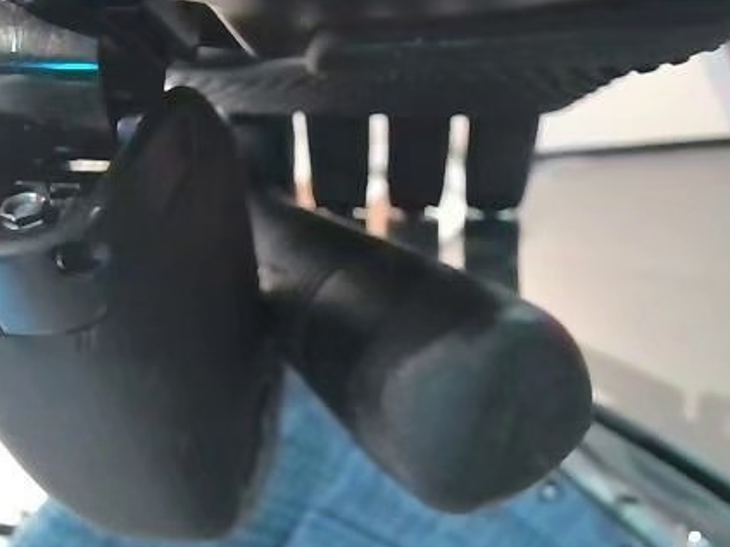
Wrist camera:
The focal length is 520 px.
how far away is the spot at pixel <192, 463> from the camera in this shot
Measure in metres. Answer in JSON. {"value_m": 0.069}
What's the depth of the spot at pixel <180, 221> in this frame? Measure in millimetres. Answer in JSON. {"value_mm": 61}
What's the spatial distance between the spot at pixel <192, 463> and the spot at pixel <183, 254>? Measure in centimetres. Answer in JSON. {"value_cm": 2.9}
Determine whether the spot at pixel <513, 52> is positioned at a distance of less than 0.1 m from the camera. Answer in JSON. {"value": true}
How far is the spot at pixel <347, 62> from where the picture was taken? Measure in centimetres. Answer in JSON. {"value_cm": 6.2}
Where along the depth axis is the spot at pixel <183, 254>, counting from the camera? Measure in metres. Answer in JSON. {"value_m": 0.063}
